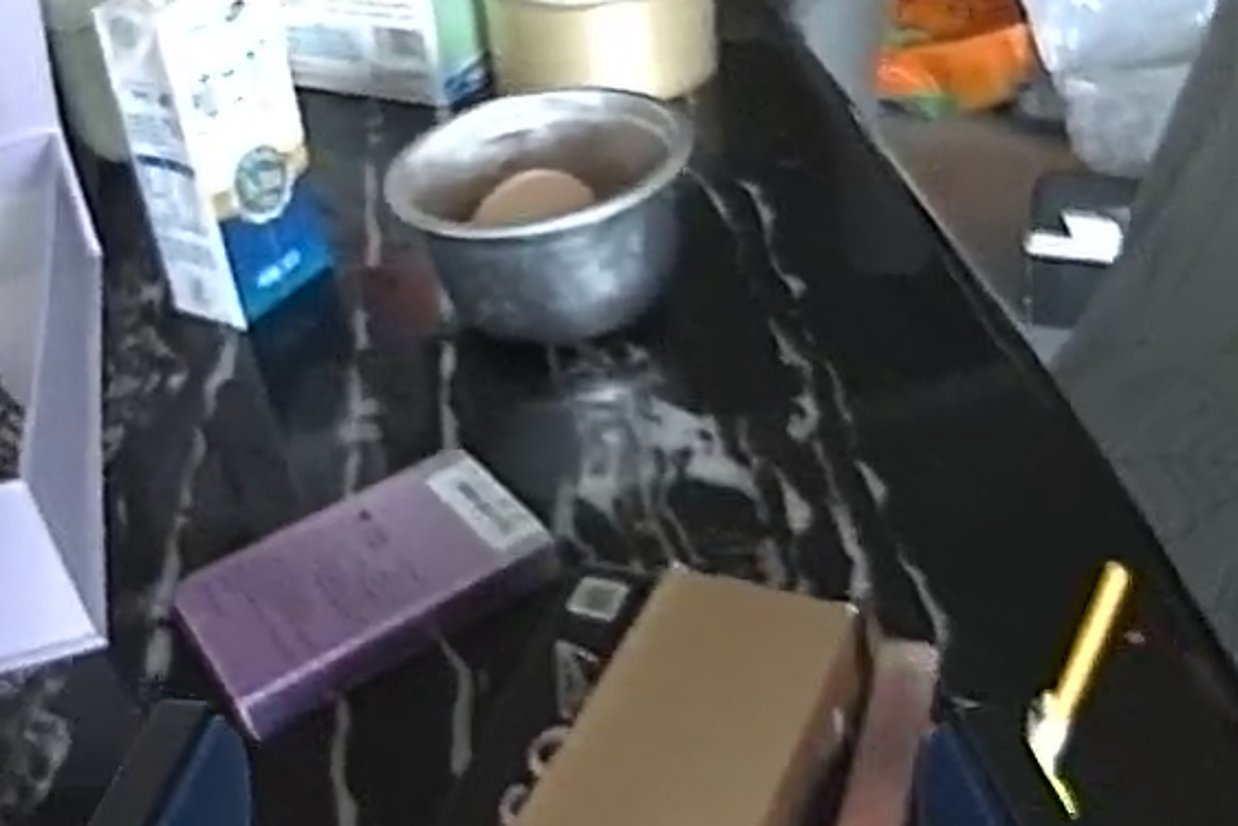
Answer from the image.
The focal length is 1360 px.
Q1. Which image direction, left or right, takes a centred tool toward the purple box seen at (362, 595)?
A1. Left.

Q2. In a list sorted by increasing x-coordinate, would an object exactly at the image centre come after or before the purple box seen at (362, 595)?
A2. After.

